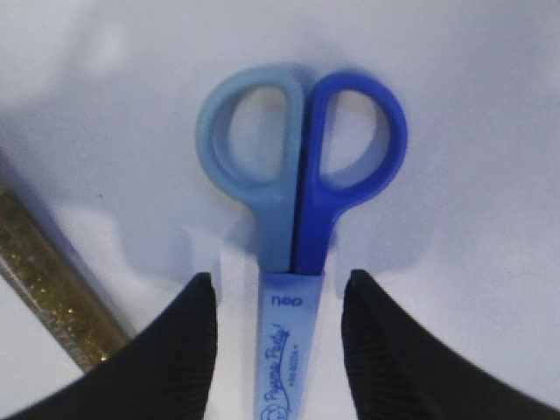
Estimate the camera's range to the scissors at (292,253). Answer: That's 117 mm.
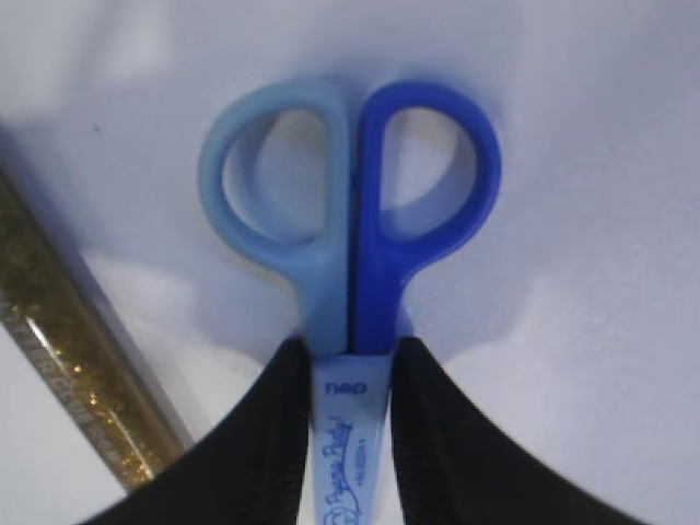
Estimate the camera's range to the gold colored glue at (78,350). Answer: That's 103 mm.
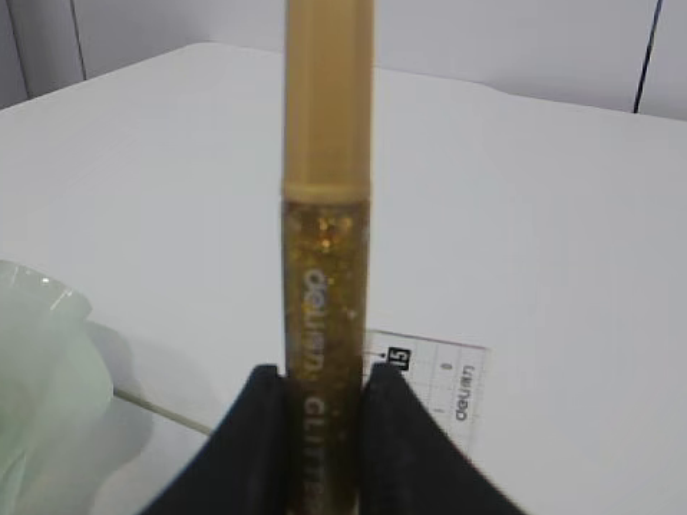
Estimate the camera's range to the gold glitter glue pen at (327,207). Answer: That's 101 mm.
